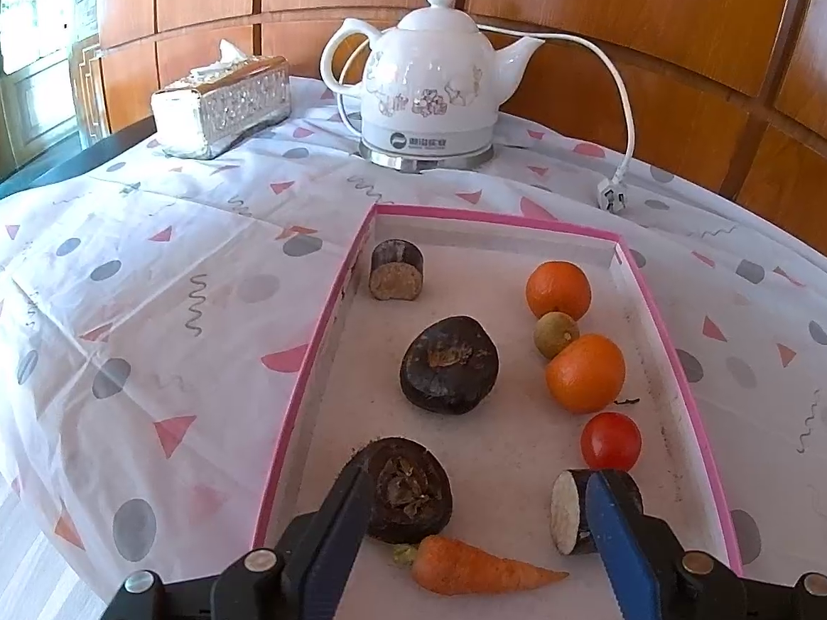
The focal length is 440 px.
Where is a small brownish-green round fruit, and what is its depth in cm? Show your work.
Location: (555, 333)
Endpoints: (535, 347), (571, 316)
Apparent size = √((571 − 535)² + (347 − 316)²) = 48 px
True size ≈ 2.6 cm
Distance = focal length × true size ÷ apparent size = 440 × 2.6 ÷ 48 = 23.8 cm
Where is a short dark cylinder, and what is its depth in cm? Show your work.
Location: (396, 270)
Endpoints: (396, 238), (396, 300)
Apparent size = 300 − 238 = 62 px
True size ≈ 3.7 cm
Distance = focal length × true size ÷ apparent size = 440 × 3.7 ÷ 62 = 26.3 cm
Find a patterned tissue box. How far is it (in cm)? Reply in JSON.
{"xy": [221, 102], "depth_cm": 39.1}
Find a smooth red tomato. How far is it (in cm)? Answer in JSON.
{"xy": [612, 441], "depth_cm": 18.9}
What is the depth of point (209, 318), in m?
0.240
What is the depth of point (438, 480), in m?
0.166
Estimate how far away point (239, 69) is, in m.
0.400
